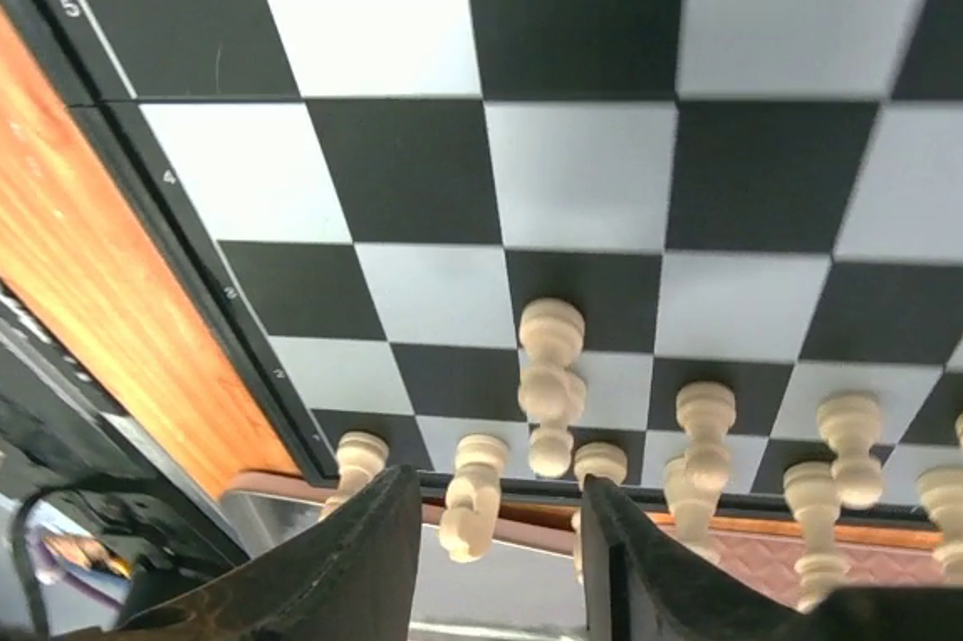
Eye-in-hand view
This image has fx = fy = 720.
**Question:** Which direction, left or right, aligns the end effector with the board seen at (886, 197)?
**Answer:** Right

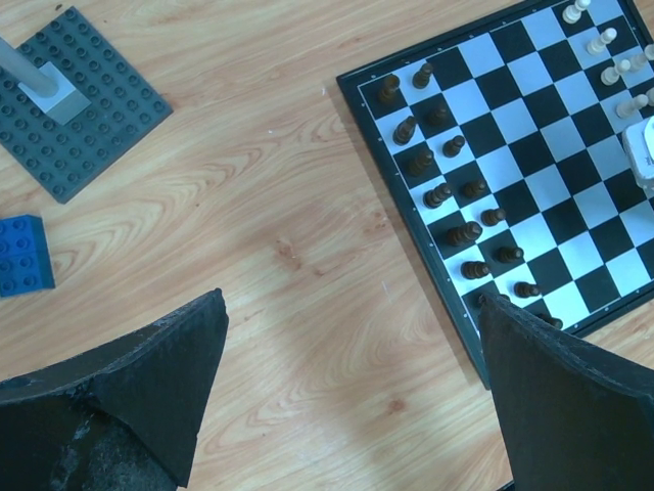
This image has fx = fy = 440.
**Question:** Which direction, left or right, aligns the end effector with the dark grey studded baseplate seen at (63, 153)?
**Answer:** Left

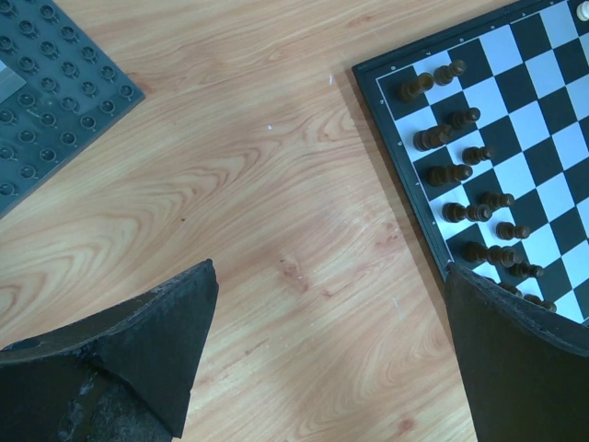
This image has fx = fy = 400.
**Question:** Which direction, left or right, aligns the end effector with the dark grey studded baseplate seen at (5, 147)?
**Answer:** Left

